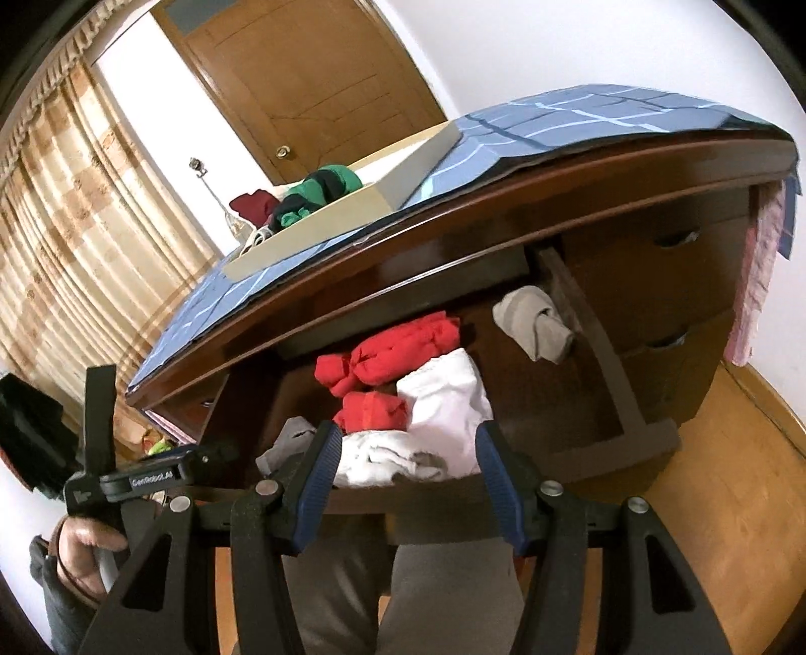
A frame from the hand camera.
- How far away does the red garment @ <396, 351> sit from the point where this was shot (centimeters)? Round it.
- 29 cm
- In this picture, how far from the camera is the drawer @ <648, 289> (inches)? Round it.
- 11 in
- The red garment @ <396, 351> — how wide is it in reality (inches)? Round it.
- 2 in
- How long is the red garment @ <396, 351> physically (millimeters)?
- 148 mm
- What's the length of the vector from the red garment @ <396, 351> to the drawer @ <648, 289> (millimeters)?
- 294 mm
